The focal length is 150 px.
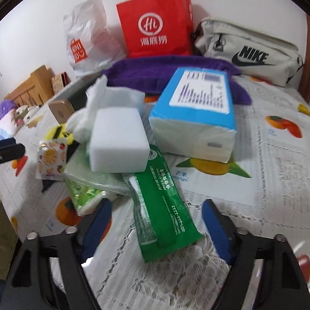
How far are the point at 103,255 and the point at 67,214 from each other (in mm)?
70

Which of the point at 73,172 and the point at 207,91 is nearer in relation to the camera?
the point at 73,172

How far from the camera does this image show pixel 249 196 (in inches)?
4.97

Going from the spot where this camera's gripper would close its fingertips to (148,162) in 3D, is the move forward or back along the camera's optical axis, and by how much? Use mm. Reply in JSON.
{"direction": "forward", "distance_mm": 24}

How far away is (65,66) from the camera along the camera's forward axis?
68.4 centimetres

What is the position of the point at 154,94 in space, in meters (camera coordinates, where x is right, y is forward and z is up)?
(-0.002, 0.284, 0.124)

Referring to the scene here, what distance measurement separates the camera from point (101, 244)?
0.388 feet

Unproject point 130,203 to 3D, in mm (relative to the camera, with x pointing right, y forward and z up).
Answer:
(-25, 146, -50)

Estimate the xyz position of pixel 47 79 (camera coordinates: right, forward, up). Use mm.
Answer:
(-755, 719, 544)

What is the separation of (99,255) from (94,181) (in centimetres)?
7.5

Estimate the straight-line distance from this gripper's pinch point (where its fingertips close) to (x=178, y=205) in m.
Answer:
0.020

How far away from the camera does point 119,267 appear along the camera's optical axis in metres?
0.103

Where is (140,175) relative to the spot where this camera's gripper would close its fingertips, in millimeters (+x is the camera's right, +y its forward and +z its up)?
(-16, 7, 24)

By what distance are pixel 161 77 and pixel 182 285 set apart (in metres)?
0.312

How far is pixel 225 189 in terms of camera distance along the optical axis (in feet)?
0.450

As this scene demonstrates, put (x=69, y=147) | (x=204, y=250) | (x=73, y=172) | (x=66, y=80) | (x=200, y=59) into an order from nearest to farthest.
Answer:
(x=204, y=250) < (x=73, y=172) < (x=69, y=147) < (x=200, y=59) < (x=66, y=80)

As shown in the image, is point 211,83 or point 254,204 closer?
point 254,204

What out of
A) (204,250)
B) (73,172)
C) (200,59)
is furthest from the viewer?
(200,59)

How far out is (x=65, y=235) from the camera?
61 millimetres

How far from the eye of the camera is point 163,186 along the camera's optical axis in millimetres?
139

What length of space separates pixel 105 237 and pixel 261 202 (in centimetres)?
16.7

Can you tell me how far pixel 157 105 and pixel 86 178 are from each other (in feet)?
0.348

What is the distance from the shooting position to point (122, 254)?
11.1cm

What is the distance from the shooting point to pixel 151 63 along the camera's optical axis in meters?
0.408

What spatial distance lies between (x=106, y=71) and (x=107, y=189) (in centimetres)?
37.3

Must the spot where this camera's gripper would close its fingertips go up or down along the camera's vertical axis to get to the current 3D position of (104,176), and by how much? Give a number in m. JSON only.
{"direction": "up", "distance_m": 0.022}

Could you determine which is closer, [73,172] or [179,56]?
[73,172]
